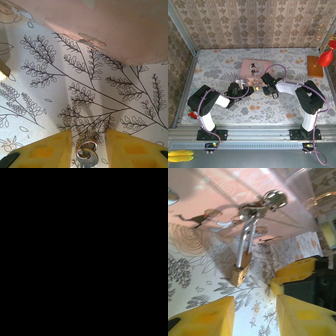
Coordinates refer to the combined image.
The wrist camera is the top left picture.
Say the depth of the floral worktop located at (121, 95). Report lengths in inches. 3.6 inches
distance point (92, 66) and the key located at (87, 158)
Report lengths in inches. 2.5 inches
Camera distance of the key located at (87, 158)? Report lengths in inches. 3.8 inches
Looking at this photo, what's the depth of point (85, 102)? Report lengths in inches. 3.6 inches
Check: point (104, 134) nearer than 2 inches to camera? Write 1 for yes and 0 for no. 0
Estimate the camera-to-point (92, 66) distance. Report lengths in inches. 3.6 inches
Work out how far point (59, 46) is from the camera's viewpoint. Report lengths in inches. 3.5 inches
